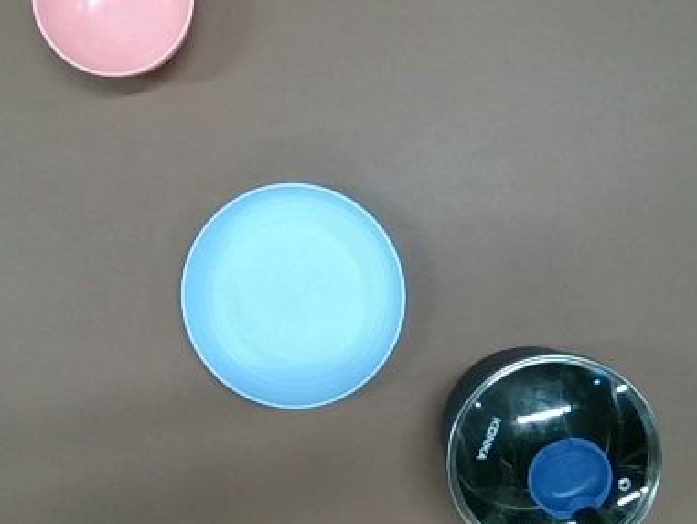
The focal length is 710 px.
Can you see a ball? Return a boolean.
false
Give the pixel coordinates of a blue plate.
(293,295)
